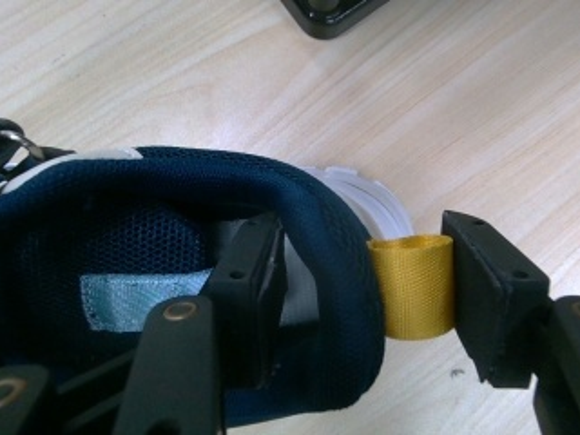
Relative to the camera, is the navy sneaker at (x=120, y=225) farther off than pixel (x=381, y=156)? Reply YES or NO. NO
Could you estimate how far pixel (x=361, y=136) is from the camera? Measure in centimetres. 18.3
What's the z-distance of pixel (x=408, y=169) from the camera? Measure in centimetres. 18.3
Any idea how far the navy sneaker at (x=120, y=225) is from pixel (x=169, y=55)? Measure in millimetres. 100
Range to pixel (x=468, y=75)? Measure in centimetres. 18.4
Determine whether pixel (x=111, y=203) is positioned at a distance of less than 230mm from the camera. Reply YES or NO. YES
